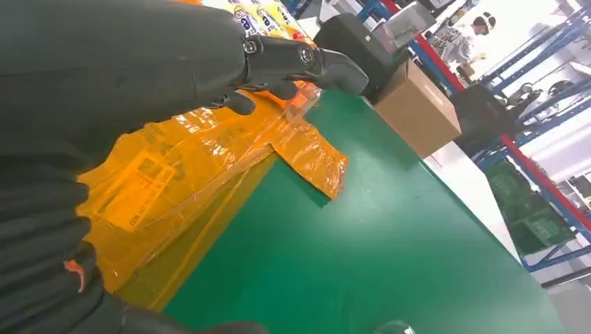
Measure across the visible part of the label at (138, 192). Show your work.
Actual span ≈ 3.6 cm
Opposite edges: (117, 178), (153, 203)
Apparent span = √((153 − 117)² + (203 − 178)²) = 44 px
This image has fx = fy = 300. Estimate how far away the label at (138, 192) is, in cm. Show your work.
Distance from the camera = focal length × actual span / apparent span = 300 × 3.6 / 44 = 24.5 cm
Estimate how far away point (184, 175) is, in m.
0.302
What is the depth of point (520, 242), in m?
2.409
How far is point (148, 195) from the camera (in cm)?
26.4
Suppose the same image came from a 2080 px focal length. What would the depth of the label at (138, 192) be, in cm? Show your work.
Distance from the camera = focal length × actual span / apparent span = 2080 × 3.6 / 44 = 170.2 cm
